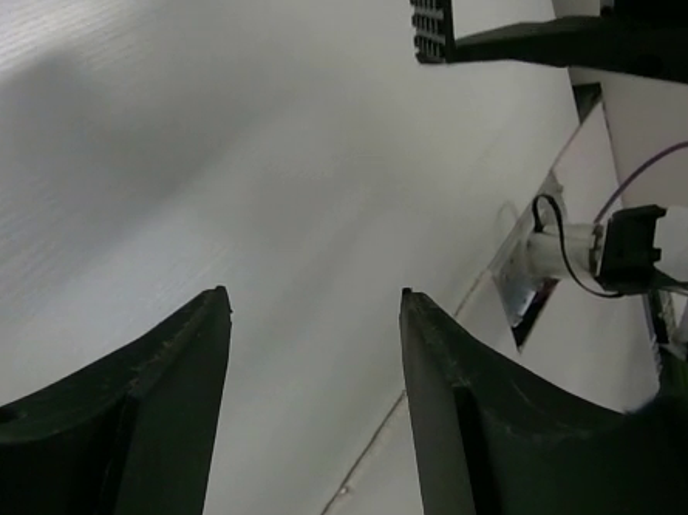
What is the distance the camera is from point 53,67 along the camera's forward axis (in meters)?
0.306

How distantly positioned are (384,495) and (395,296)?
6.73 inches

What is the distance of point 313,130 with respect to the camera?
451 millimetres

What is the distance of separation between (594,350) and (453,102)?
19.65 inches

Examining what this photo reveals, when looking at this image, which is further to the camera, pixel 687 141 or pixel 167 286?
pixel 687 141

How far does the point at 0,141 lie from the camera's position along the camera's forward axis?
11.41 inches

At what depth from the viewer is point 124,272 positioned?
0.343m

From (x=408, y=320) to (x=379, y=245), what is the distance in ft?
1.273

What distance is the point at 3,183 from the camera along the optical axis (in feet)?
0.959

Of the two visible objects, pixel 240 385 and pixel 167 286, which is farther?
pixel 240 385

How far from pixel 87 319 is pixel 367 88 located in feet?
0.945

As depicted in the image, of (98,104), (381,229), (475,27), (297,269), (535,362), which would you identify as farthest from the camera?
(535,362)

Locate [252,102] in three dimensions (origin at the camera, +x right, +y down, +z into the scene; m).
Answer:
(-0.062, -0.105, 0.405)

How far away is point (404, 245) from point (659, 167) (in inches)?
22.42

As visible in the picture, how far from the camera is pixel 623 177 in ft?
3.099

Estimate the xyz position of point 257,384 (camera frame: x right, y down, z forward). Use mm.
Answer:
(-60, 87, 423)

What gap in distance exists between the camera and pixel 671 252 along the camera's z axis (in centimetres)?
58.5

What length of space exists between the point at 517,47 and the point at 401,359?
14.50 inches

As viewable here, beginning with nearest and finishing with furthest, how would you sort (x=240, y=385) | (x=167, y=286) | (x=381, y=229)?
(x=167, y=286) < (x=240, y=385) < (x=381, y=229)

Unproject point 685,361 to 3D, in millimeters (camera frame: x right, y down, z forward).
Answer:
(690, 209, 1229)

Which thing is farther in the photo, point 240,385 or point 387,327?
point 387,327

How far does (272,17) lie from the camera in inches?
16.31

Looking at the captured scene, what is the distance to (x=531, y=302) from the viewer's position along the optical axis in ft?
2.420
